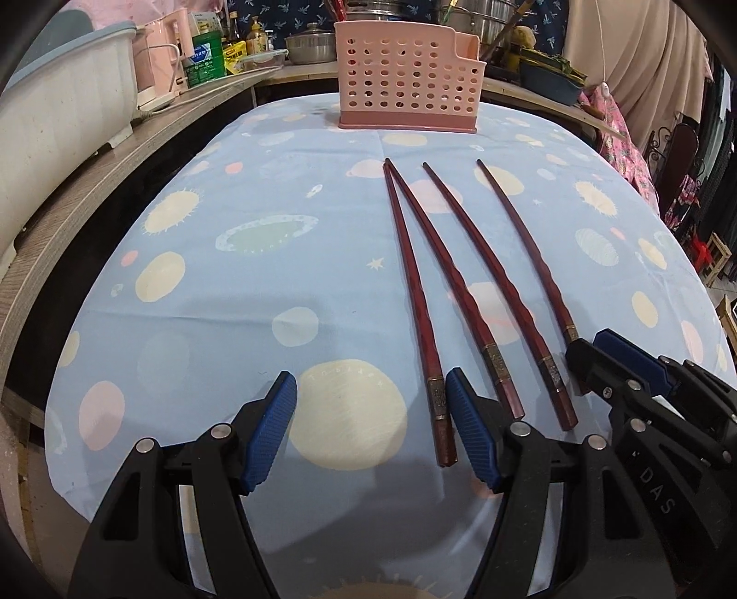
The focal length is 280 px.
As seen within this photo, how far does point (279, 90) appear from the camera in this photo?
549mm

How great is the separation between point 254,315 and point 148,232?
0.544 ft

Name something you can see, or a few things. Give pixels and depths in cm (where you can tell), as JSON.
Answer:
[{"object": "blue patterned tablecloth", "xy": [231, 299], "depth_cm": 15.2}, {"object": "white tub", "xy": [59, 120]}, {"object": "wooden counter", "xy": [90, 183]}, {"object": "pink perforated utensil holder", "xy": [405, 77], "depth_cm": 25.7}]

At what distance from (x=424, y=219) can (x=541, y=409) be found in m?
0.142

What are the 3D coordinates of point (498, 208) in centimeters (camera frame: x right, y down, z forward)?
(10.5, -7.4, 20.6)

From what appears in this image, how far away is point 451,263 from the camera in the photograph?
0.538 feet

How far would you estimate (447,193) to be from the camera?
21.1 cm

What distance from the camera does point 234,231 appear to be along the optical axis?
189mm

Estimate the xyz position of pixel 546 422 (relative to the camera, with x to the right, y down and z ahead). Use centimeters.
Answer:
(8.5, 5.9, 10.8)

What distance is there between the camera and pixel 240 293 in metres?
0.155

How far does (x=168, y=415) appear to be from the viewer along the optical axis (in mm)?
109

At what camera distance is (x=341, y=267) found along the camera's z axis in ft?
0.546

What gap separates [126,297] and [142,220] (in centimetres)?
10.9

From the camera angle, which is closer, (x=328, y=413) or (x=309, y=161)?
(x=328, y=413)

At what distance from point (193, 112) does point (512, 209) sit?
1.324 ft

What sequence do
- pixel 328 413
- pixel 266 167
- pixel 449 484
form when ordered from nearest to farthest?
1. pixel 449 484
2. pixel 328 413
3. pixel 266 167

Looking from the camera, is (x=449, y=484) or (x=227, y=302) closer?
(x=449, y=484)

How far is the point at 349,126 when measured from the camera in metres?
0.309
